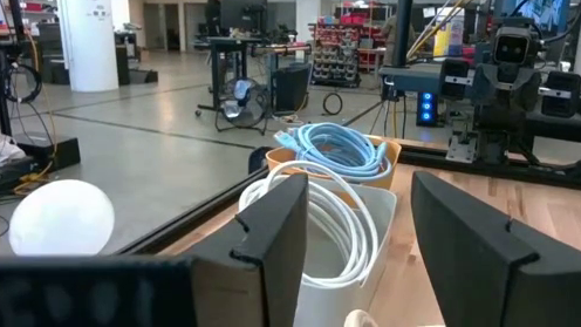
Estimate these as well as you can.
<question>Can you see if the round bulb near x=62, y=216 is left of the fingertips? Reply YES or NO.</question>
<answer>YES</answer>
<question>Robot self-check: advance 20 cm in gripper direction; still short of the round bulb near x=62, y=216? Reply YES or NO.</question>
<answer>NO</answer>
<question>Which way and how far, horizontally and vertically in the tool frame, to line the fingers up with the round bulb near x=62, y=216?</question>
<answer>left 17.5 cm and down 8.2 cm</answer>
